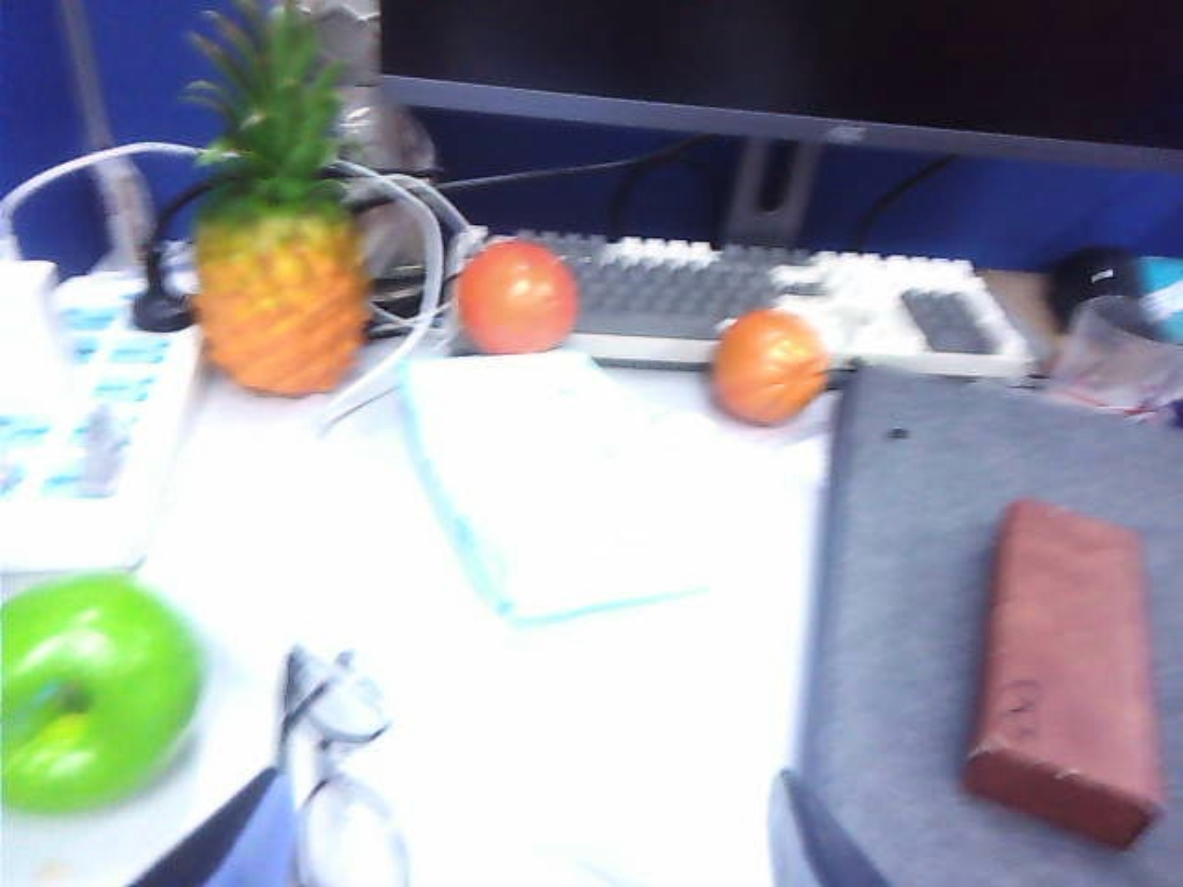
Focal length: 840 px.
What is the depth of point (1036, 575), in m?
0.394
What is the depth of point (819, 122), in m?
0.570
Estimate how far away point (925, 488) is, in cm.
49.1
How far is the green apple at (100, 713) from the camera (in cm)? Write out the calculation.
True size: about 8.1 cm
Opposite edges: (100, 573), (100, 808)
Size in pixels = 808 - 573 = 235 px
Distance = focal length * true size / size in pixels = 840 * 8.1 / 235 = 29.0 cm
